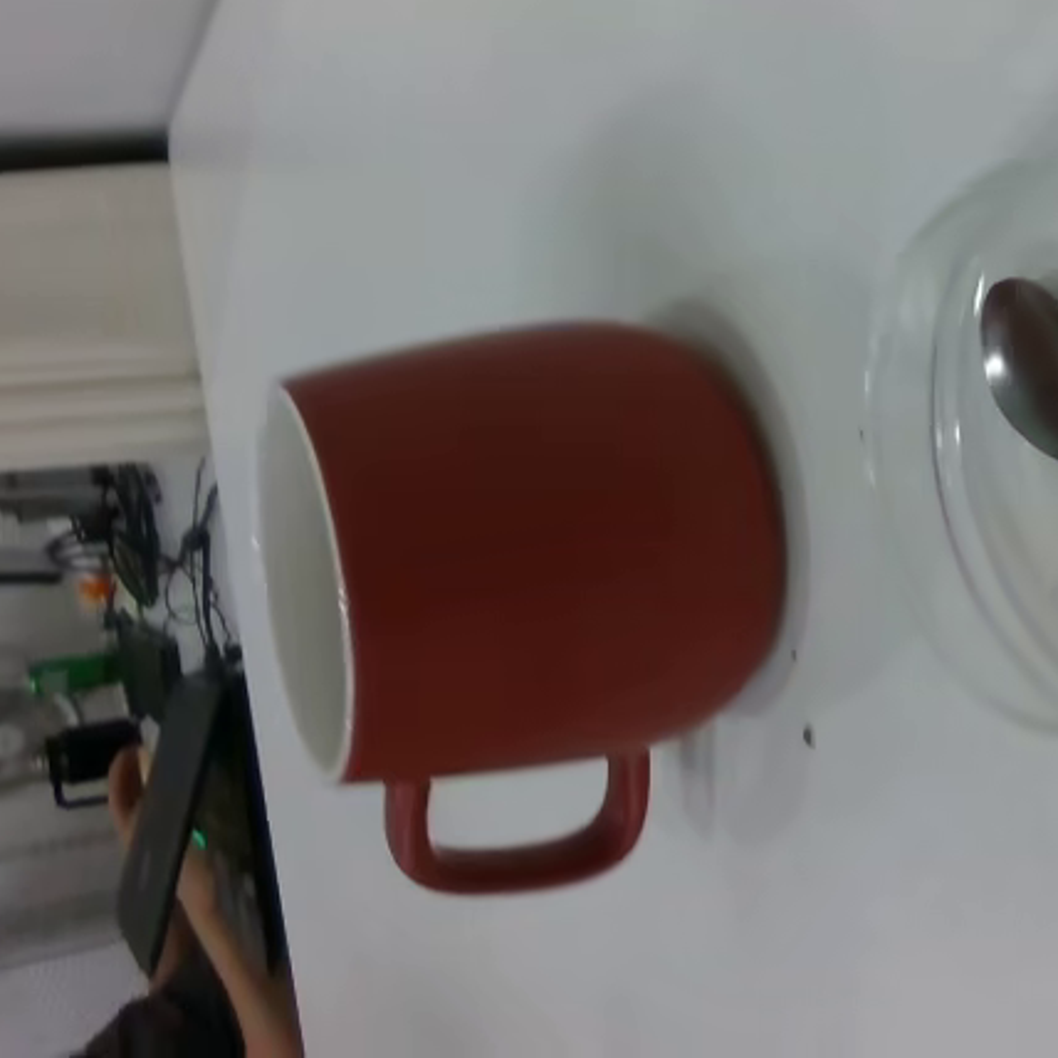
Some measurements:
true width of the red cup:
110 mm.
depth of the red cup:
271 mm.
